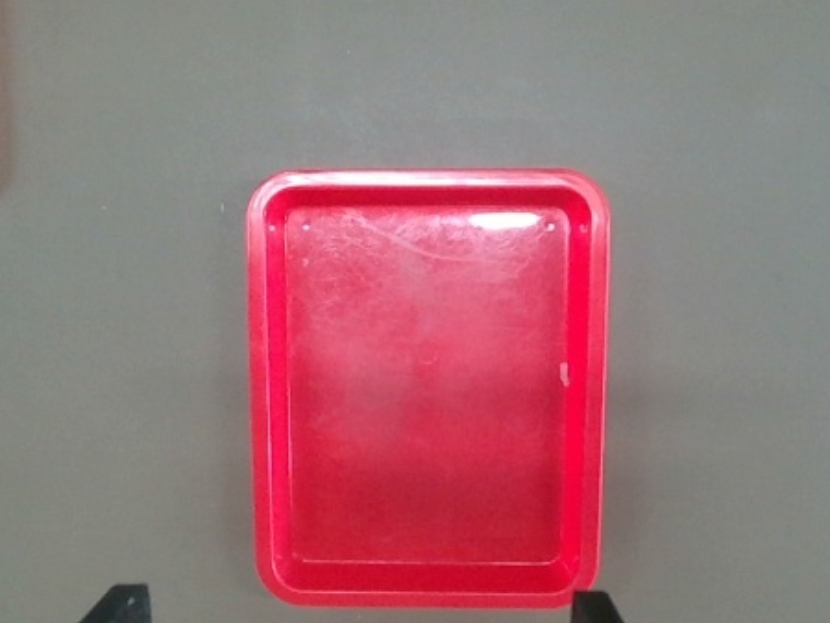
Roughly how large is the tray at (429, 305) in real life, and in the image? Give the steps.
Physical size ≈ 32.9 cm
Opposite edges: (427, 172), (427, 605)
Size in the image = 605 - 172 = 433 px
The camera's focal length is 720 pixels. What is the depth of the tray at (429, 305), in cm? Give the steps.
Distance from the camera = focal length × physical size / size in the image = 720 × 32.9 / 433 = 54.7 cm
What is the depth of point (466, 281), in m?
0.551
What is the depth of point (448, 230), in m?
0.547
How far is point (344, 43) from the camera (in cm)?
53.4
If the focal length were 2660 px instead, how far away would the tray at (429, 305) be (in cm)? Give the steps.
Distance from the camera = focal length × physical size / size in the image = 2660 × 32.9 / 433 = 202.1 cm
